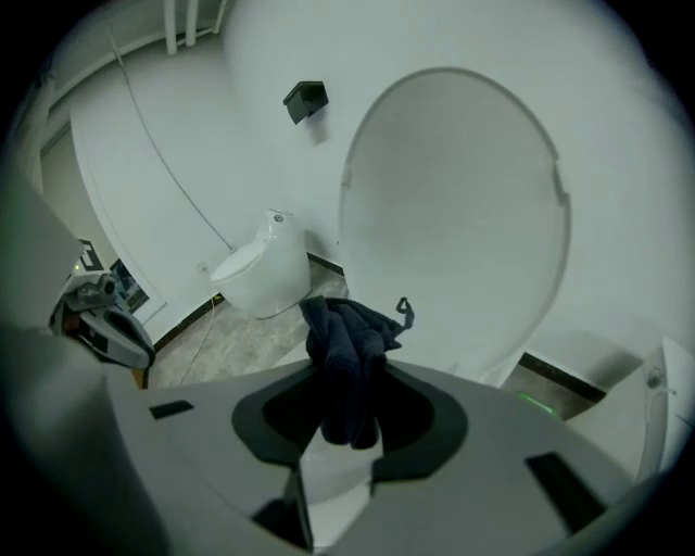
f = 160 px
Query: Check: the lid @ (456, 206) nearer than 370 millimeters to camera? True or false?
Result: true
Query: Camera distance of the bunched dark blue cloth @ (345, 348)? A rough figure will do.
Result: roughly 92 millimeters
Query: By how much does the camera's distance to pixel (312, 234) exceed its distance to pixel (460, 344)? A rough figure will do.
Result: roughly 1000 millimeters
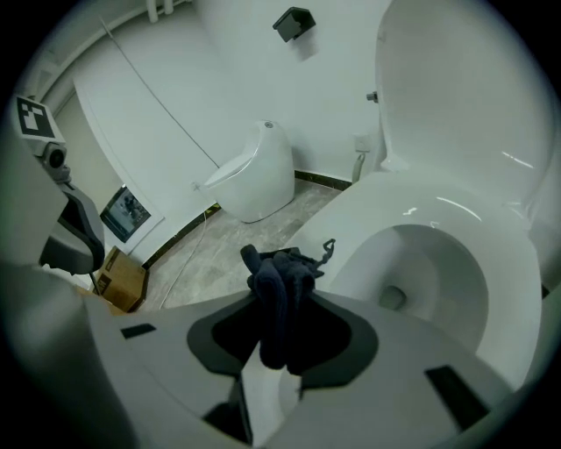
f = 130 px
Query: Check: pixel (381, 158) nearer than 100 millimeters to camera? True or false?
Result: false
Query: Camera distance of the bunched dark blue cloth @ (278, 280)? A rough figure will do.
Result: roughly 92 millimeters
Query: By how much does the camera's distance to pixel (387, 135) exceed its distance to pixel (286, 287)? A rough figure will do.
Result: roughly 108 millimeters
